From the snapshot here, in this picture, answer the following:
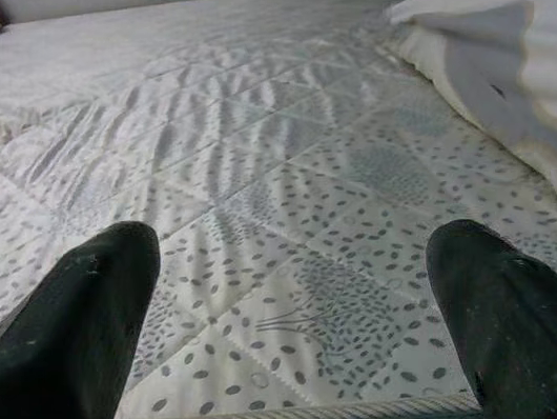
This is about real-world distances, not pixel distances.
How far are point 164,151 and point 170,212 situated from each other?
126 millimetres

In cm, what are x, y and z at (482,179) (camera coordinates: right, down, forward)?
(18.6, -2.7, 39.4)

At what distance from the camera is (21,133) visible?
0.579 m

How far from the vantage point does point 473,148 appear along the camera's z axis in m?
0.438

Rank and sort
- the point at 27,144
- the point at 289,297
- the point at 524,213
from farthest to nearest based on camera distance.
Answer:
the point at 27,144
the point at 524,213
the point at 289,297

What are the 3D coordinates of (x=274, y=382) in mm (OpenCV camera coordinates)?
(-2, 98, 239)

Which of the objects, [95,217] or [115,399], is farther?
[95,217]

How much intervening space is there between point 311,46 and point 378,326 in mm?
616

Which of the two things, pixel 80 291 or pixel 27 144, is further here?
pixel 27 144

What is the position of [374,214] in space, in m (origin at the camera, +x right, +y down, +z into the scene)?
(0.079, 0.004, 0.357)

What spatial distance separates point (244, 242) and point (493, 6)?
32.8 cm

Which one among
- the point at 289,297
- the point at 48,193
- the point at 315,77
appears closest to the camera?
the point at 289,297

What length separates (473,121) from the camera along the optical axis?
45.7 centimetres

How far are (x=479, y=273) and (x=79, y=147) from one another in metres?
0.529

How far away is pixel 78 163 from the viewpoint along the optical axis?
0.484 metres

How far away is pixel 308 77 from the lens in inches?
25.31

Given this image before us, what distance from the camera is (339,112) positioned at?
53.2 centimetres

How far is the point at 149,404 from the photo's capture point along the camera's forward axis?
0.235 meters

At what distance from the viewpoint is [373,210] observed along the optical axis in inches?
14.28

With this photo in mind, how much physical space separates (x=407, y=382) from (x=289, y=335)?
0.072 metres

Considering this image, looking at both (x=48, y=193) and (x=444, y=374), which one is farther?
(x=48, y=193)

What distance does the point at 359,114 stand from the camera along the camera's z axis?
52.2cm

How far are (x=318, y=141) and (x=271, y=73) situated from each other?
9.72 inches
